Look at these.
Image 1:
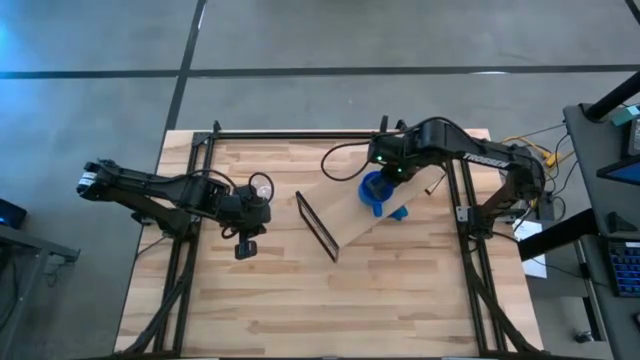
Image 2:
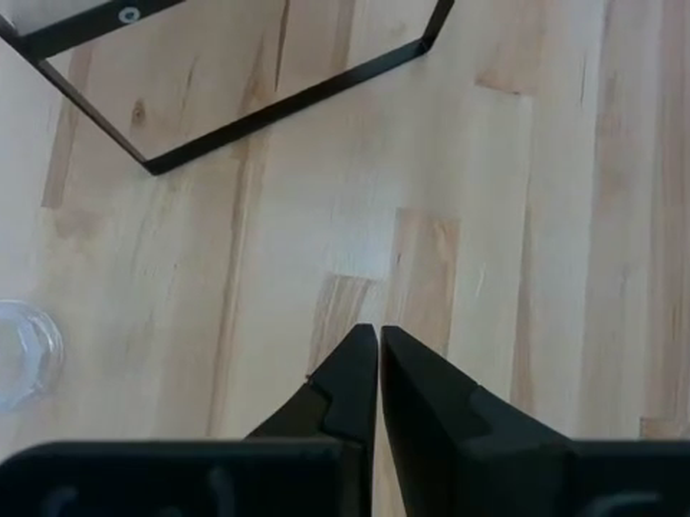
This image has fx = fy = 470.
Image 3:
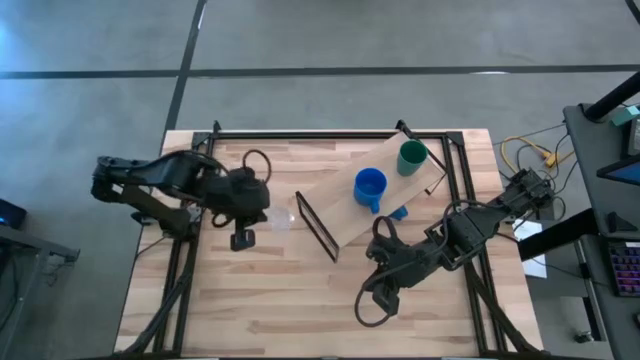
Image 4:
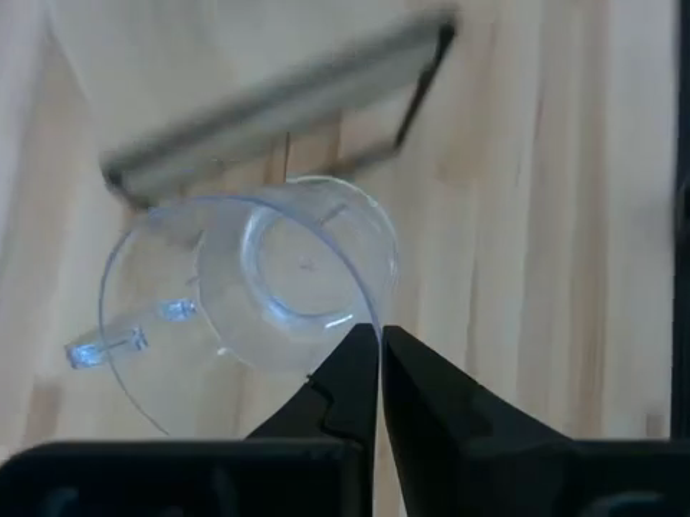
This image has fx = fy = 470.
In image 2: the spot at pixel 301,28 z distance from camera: 32.3 cm.
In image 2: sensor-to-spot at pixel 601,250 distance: 33.0 cm.
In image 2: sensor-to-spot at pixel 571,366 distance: 31.5 cm.
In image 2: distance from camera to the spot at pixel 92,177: 29.3 cm.
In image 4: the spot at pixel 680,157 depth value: 45.7 cm.
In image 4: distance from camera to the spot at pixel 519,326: 42.1 cm.
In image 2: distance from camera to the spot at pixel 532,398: 31.2 cm.
